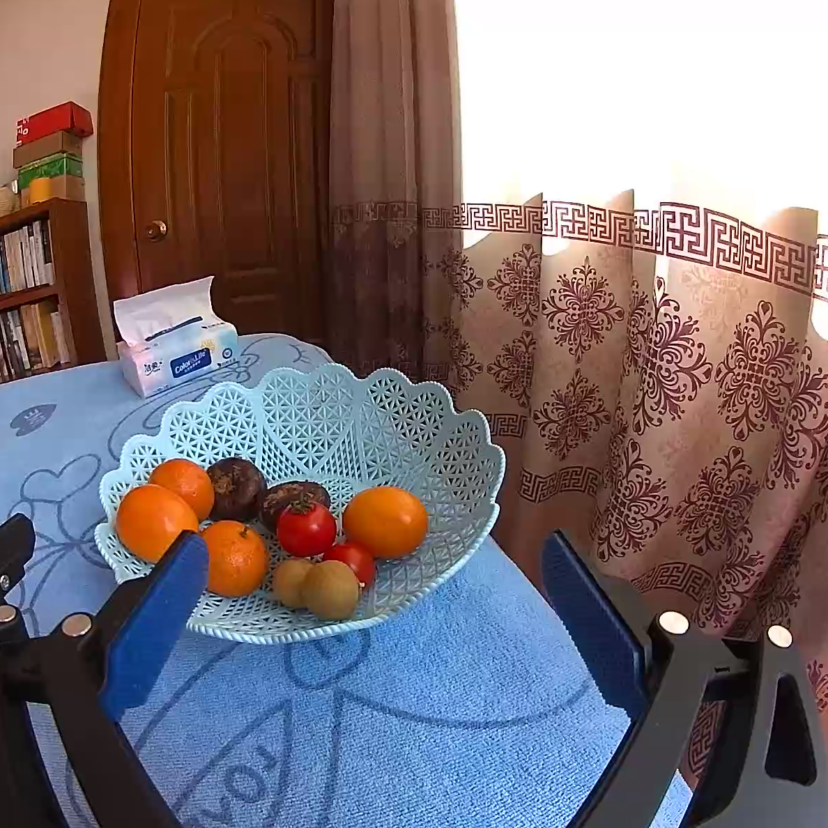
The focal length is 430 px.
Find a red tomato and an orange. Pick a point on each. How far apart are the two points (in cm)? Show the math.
Red tomato: at (307, 527), depth ≈ 19.5 cm
Orange: at (152, 514), depth ≈ 17.6 cm
Offset across the image ≈ 7.1 cm
Depth offset = 19.5 - 17.6 = 1.9 cm
Total distance = sqrt(offset across the image^2 + depth offset^2) = sqrt(7.1^2 + 1.9^2) = 7.3 cm
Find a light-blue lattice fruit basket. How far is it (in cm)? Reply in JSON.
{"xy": [327, 426], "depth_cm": 30.5}
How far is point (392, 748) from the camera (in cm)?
12.6
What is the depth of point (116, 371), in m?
0.48
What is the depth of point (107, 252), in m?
1.17
